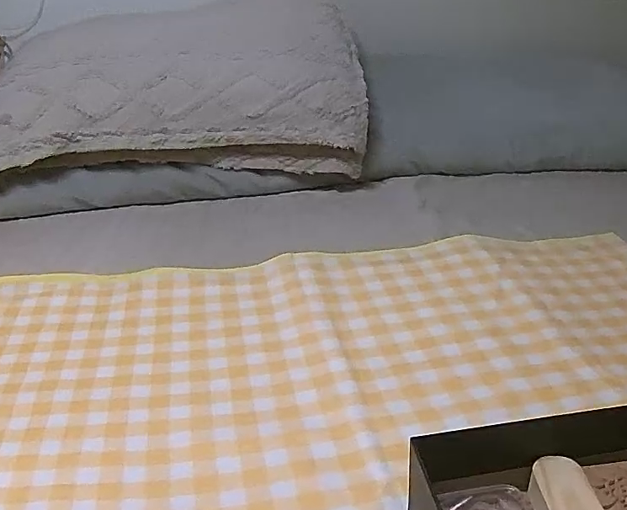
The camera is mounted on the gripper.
(1) Point to a yellow checked cloth.
Solution: (167, 376)
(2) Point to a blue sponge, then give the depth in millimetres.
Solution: I don't see any blue sponge in this image.
(3) Compare the point at (191, 471) with the point at (461, 81): which one is closer to the camera?
Solution: the point at (191, 471)
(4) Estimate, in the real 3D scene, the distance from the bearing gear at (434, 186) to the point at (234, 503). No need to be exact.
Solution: No bearing gear in view, so I can't say.
